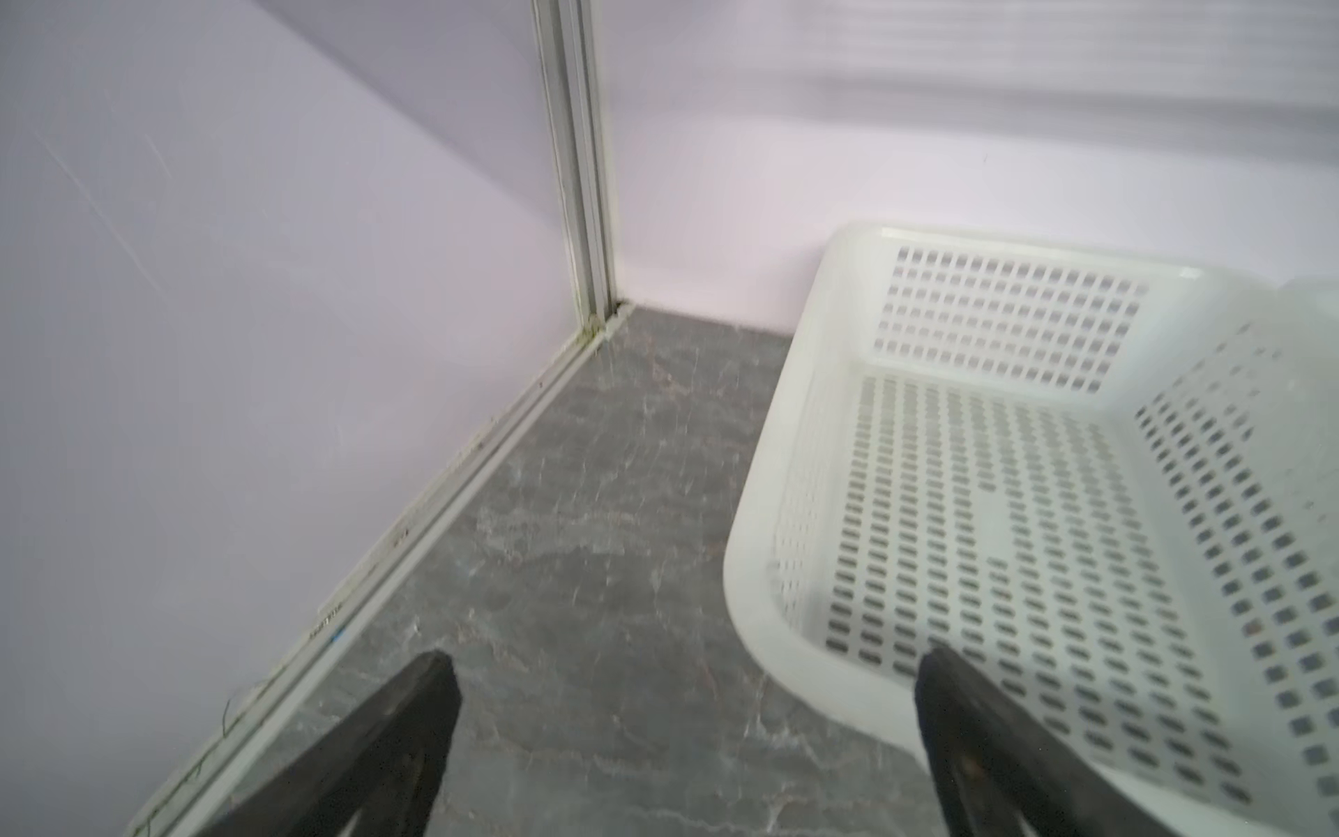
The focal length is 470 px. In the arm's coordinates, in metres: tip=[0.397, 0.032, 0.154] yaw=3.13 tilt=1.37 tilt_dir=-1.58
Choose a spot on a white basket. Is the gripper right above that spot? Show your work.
White basket: pixel (768, 464)
Going straight down, the gripper lands: below the picture
Error right in the picture: about 0.039 m
Error up in the picture: about 0.095 m
Picture right, in the arm's axes = (cos(yaw), sin(yaw)) = (cos(3.13), sin(3.13)) = (-1.000, 0.012)
Picture up, in the arm's axes = (-sin(yaw), cos(yaw)) = (-0.012, -1.000)
Move = error right * picture right + error up * picture up = 0.039 * (-1.000, 0.012) + 0.095 * (-0.012, -1.000) = (-0.040, -0.095) m
Target = tip + move = (0.397, 0.032) + (-0.040, -0.095) = (0.357, -0.063) m
Distance to move = sqrt((-0.040)^2 + (-0.095)^2) = 0.103 m
Lined up (within 0.02 m)? 0.103 >= 0.02, so no
